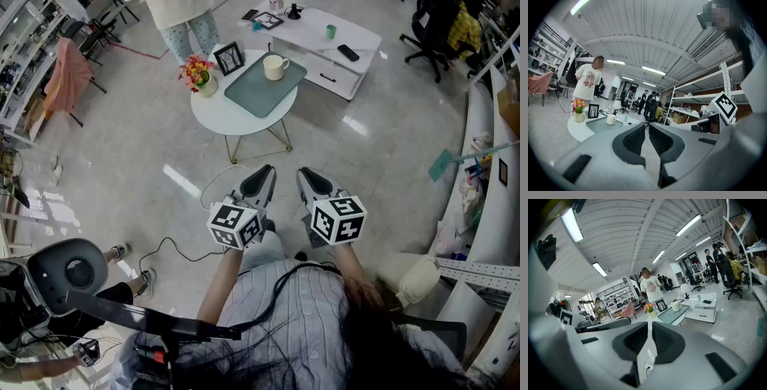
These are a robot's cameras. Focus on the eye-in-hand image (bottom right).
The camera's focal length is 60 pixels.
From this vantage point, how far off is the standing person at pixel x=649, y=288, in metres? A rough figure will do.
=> 1.38m from the camera.
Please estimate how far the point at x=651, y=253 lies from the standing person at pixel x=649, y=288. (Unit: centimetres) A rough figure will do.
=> Approximately 281cm.
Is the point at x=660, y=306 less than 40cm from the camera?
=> No
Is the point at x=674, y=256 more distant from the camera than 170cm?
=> Yes
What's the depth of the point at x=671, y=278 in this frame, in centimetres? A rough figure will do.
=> The camera is 483cm from the point at x=671, y=278.
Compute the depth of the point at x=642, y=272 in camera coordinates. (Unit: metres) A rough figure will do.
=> I'd say 1.37m.
